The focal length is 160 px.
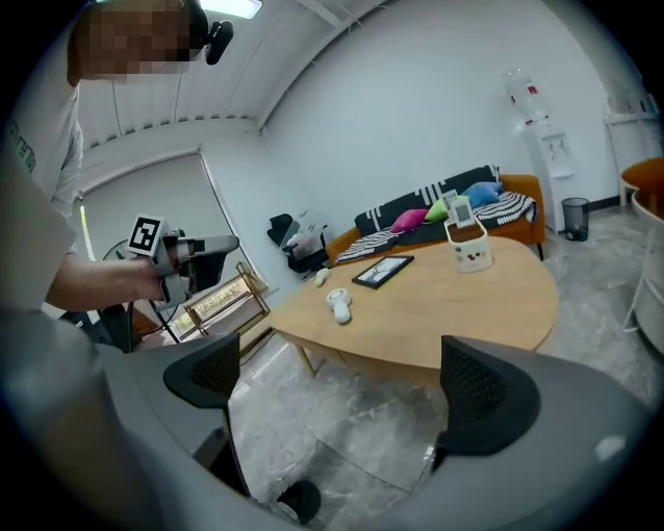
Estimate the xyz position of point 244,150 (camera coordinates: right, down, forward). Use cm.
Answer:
(-130.3, -168.5, 181.9)

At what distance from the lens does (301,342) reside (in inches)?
17.75

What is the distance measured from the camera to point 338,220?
6.848 feet

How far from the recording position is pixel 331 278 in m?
0.769

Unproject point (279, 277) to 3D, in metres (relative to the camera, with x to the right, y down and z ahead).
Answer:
(-0.684, 0.157, 1.985)

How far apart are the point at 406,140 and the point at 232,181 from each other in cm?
208.1

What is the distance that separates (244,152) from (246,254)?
4.996ft

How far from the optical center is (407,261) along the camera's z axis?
516 millimetres

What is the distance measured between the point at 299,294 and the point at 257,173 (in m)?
2.073

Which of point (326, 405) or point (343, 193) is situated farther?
point (343, 193)

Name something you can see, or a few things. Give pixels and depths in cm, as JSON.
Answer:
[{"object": "table", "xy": [448, 307], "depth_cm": 26.3}]

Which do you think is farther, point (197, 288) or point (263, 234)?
point (263, 234)

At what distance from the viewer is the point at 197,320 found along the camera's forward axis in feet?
4.011

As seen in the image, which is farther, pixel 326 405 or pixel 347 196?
pixel 347 196

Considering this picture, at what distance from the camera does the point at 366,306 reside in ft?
1.356

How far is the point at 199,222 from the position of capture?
5.030ft

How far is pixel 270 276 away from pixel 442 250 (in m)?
1.858

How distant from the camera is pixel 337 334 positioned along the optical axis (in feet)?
1.191
